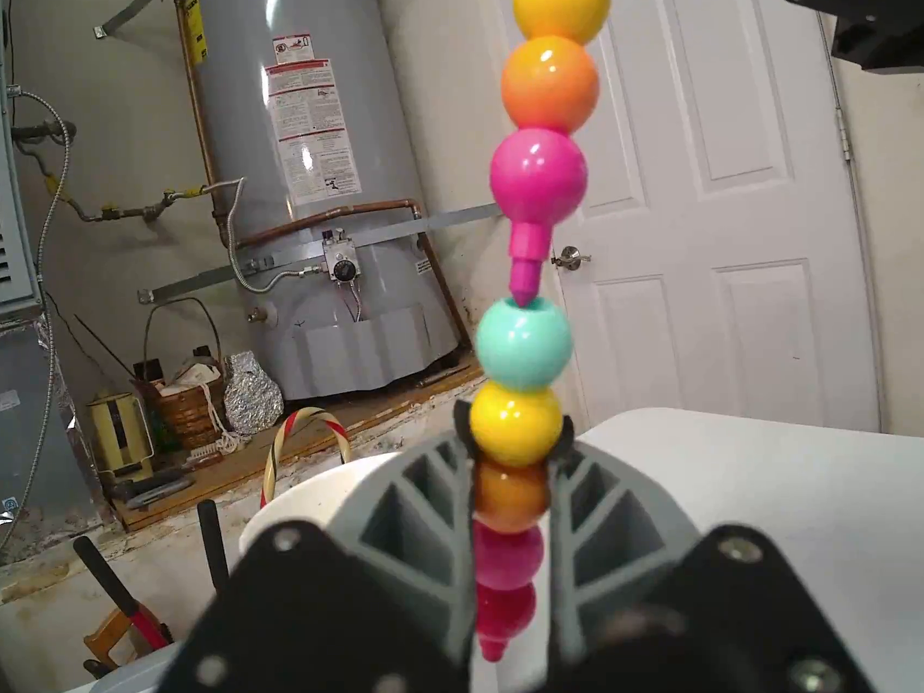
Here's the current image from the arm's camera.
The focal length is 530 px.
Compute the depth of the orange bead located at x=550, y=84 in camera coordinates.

The depth of the orange bead located at x=550, y=84 is 0.093 metres.

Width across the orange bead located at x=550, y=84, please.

The physical width of the orange bead located at x=550, y=84 comes out to 0.018 metres.

